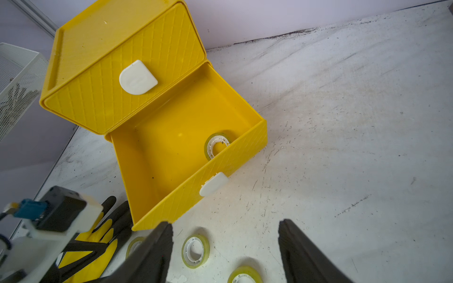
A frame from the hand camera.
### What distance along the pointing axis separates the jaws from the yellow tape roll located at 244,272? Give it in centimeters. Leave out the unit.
5.7

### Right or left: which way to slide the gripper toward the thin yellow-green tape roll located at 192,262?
left

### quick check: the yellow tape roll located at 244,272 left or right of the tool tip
right

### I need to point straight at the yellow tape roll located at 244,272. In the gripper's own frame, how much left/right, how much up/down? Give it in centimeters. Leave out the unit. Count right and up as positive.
2.8, -16.7

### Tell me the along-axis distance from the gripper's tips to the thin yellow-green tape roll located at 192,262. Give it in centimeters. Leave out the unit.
7.8

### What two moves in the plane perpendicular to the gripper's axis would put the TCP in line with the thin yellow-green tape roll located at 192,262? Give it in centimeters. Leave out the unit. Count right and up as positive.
-5.0, -18.6

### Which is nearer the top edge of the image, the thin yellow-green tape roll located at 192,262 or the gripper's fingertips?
the gripper's fingertips

